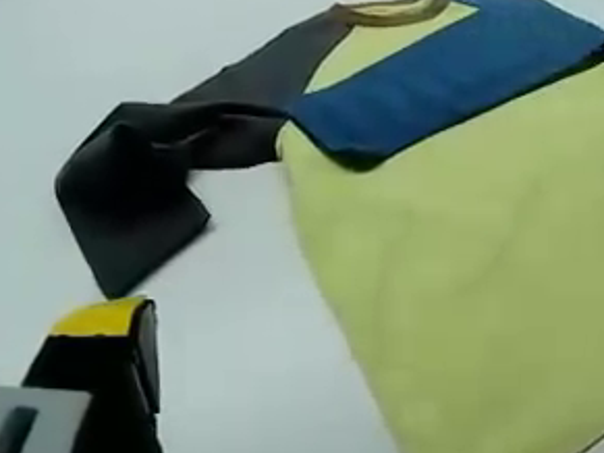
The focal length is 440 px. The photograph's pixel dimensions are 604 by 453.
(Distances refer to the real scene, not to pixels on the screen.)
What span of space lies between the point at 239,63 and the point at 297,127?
0.119 meters

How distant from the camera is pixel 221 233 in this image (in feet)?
0.887

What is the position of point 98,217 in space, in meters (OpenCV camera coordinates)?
(-0.143, 0.001, 0.286)

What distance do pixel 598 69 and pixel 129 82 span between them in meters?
0.448

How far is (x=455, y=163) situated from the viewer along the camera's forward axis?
272mm

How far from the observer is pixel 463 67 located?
0.327 meters

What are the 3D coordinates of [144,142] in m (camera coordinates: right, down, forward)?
(-0.112, -0.052, 0.289)

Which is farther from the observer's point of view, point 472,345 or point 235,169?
point 235,169

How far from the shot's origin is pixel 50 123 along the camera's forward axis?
37.6 cm

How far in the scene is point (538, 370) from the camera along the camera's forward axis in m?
0.185

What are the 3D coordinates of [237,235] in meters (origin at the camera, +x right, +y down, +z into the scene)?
(-0.039, 0.007, 0.268)

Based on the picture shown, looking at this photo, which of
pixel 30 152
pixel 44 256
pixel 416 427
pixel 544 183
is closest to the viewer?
pixel 416 427

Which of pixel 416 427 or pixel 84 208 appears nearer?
pixel 416 427

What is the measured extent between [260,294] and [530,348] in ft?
0.469

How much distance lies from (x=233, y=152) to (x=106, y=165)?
0.304ft

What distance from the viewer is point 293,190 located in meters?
0.281

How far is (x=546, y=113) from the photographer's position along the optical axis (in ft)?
0.938

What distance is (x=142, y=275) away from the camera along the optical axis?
0.852 ft

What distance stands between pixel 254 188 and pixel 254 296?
7.9 cm

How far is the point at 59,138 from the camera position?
0.358 m

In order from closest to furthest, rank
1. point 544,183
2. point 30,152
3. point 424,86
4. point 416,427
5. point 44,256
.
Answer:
point 416,427 → point 544,183 → point 44,256 → point 424,86 → point 30,152

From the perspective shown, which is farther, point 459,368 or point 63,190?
point 63,190

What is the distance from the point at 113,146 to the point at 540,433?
0.300m
